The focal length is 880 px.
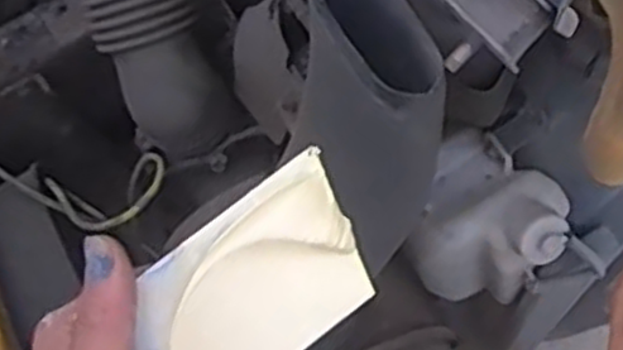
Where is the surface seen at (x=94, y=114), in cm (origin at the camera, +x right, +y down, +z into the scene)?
(-28.6, -8.0, 118.6)

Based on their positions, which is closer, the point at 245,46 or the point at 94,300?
the point at 94,300

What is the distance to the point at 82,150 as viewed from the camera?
1222mm

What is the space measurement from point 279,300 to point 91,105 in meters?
0.81

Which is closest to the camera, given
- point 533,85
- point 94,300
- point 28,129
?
point 94,300

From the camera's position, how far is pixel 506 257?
31.74 inches

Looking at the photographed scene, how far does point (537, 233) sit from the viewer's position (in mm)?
741

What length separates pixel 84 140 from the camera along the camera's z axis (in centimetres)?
121.1

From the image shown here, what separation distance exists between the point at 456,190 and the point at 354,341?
18.9 centimetres

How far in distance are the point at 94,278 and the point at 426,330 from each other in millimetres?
593

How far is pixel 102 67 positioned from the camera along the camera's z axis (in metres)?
1.12

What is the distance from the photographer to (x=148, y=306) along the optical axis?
0.41m

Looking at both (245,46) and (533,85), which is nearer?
(533,85)

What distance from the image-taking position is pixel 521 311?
905 mm

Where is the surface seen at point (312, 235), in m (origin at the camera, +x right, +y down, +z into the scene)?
(0.001, 0.028, 0.409)

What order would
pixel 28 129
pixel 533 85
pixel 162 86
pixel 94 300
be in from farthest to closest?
pixel 28 129 > pixel 162 86 > pixel 533 85 > pixel 94 300

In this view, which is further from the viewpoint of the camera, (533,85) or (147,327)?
(533,85)

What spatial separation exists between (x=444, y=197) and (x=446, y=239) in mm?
47

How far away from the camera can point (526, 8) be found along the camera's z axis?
1.268 ft

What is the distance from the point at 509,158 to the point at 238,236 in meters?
0.45

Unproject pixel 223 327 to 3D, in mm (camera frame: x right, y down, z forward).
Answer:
(-41, 71, 410)

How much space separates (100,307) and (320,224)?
10.4cm

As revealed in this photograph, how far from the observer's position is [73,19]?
108.3cm
